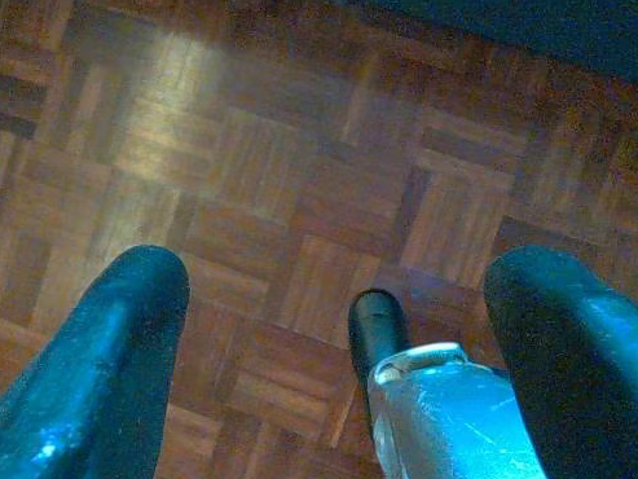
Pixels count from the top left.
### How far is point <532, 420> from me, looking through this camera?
About 9 centimeters.

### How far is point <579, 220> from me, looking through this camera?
About 65 centimeters.

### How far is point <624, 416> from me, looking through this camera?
About 6 centimeters.

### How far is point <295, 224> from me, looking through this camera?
About 67 centimeters.

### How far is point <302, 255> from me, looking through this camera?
About 67 centimeters.

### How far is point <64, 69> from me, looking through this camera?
About 68 centimeters.

